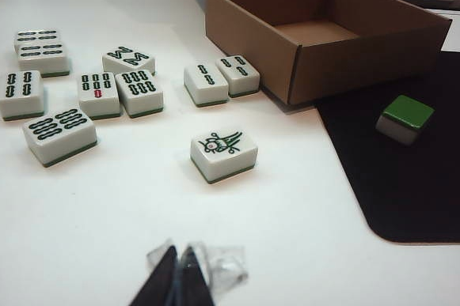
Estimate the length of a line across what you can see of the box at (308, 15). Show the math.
True span ≈ 25.5 cm
Endpoints: (206, 15), (437, 15)
Apparent span = 437 − 206 = 231 px
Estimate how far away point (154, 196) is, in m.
0.253
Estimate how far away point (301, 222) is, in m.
0.246
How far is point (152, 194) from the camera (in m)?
0.254
